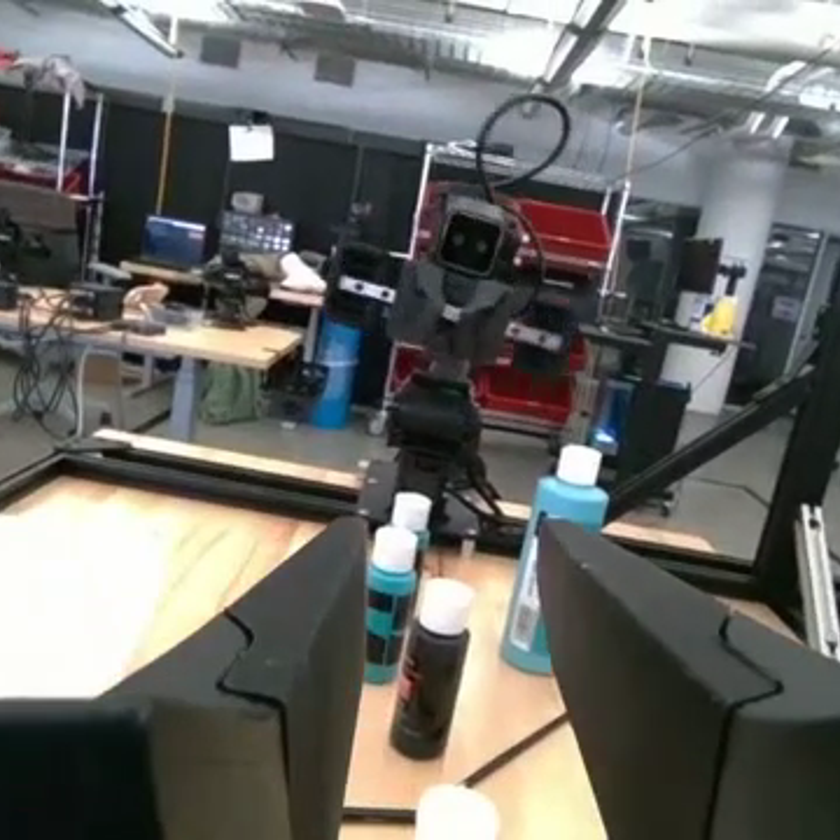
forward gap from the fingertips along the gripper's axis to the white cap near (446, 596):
10in
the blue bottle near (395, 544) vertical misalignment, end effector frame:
down by 7in
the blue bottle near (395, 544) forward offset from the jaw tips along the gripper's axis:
13in
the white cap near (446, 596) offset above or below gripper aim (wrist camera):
down by 7in
